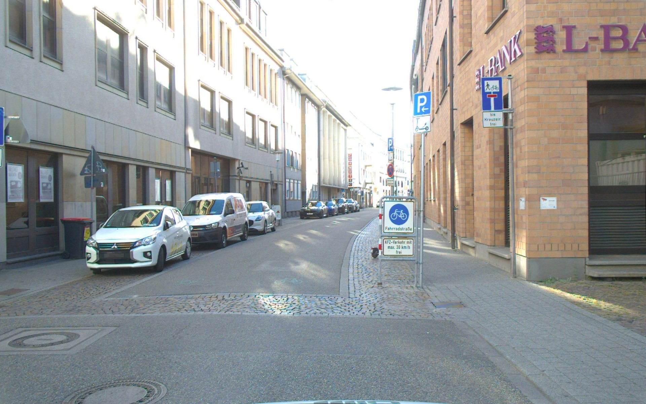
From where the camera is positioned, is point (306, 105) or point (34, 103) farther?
point (306, 105)

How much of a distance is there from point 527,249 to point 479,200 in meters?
3.62

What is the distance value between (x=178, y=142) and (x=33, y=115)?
422 inches

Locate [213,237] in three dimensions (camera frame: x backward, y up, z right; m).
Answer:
(-17.55, -1.21, -3.72)

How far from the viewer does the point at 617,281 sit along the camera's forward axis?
31.7 feet

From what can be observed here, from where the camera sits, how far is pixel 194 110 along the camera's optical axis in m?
26.0

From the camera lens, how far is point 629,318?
22.8ft

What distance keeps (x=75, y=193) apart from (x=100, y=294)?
21.7 ft

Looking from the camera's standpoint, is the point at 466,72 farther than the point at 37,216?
Yes

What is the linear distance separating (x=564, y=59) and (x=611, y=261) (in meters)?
3.65

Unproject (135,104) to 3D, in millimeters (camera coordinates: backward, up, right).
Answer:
(-19466, 3207, -6923)

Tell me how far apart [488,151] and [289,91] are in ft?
118

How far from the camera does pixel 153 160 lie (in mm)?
21301

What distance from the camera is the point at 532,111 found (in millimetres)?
10136

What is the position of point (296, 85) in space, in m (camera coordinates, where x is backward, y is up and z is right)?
(-50.11, 9.97, -2.91)

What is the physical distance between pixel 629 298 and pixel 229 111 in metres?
26.9

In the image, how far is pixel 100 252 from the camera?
39.1ft

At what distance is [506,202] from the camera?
12.7 m

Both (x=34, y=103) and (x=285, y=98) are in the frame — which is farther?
(x=285, y=98)

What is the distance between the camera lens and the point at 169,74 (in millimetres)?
23416

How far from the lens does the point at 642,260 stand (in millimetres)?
10034

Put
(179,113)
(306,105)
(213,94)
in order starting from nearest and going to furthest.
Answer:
(179,113), (213,94), (306,105)

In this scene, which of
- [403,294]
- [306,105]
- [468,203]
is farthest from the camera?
[306,105]
